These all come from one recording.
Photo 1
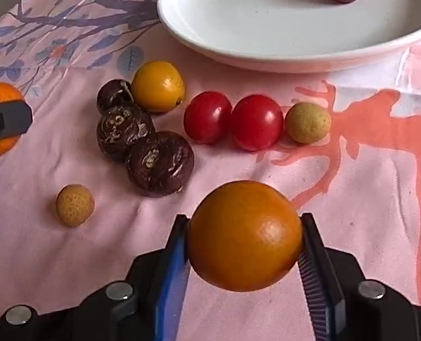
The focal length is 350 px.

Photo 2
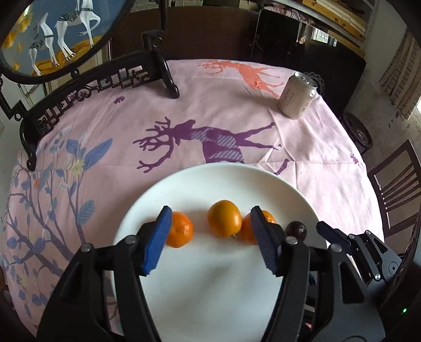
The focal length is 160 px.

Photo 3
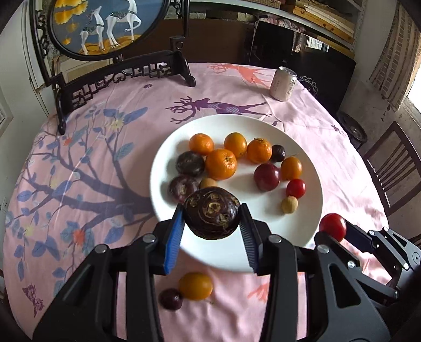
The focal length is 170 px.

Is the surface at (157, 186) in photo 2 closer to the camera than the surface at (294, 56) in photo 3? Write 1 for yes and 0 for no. 1
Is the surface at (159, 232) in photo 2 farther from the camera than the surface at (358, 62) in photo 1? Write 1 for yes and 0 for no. 0
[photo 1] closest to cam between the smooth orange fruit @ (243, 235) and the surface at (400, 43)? the smooth orange fruit @ (243, 235)
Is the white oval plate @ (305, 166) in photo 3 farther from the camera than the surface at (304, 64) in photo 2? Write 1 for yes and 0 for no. 0
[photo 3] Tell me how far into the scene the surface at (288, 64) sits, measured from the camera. about 1870 millimetres
